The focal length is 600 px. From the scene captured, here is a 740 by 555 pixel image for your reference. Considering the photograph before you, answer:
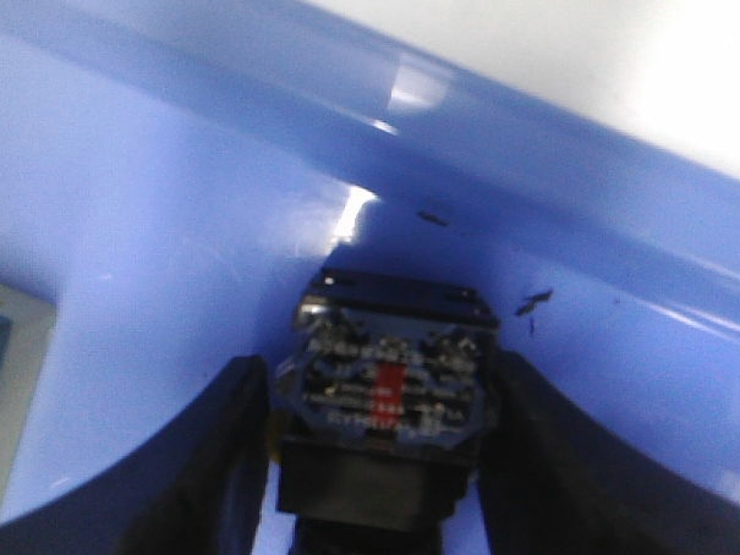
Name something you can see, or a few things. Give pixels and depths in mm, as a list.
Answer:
- blue plastic tray [163,221]: 131 mm
- button [384,389]: 102 mm

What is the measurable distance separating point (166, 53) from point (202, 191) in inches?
1.27

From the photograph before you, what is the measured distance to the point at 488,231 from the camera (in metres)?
0.121

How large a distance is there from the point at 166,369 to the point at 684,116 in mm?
123

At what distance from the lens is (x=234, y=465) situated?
0.096 m

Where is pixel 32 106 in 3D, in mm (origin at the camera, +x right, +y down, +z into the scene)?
(-72, -37, 128)

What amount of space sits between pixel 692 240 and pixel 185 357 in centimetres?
10.6

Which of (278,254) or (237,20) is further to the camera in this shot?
(278,254)

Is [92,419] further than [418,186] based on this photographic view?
Yes

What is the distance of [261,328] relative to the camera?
13.3 centimetres

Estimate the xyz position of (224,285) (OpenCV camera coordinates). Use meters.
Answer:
(-0.032, 0.002, 0.132)

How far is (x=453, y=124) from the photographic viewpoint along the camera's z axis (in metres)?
0.105

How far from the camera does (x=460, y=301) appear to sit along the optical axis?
111 mm

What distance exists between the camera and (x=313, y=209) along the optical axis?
127mm

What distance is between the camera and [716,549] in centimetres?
6.1

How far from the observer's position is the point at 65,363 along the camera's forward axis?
0.139 meters

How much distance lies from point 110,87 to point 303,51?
0.177ft
